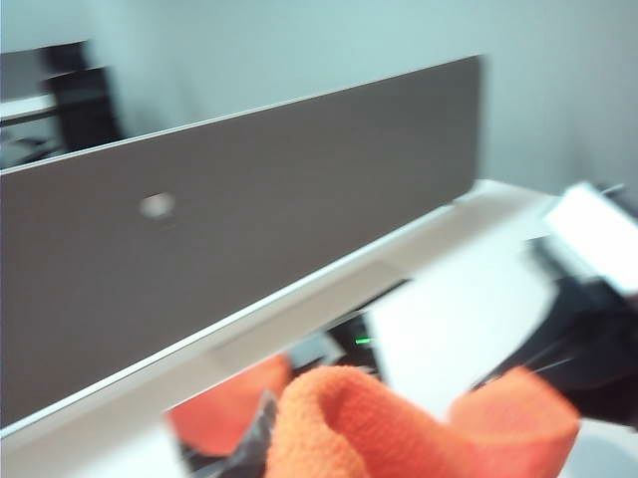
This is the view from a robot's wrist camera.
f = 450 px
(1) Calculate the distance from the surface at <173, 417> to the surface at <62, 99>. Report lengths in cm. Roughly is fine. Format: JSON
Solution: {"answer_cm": 321}
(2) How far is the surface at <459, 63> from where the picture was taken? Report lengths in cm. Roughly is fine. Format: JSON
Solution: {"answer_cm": 93}
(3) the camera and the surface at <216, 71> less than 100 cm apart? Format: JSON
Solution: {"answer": false}
